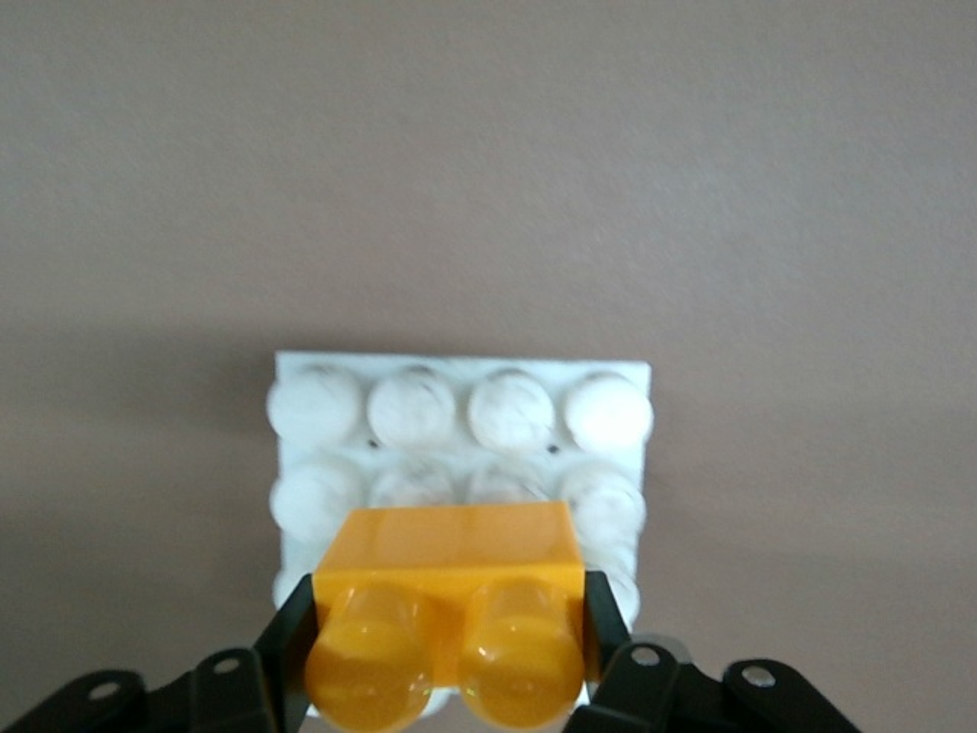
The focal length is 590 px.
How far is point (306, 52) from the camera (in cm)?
18.3
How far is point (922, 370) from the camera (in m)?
0.201
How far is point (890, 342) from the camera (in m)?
0.200
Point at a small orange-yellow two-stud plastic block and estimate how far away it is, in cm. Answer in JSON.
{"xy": [438, 596], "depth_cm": 13.3}
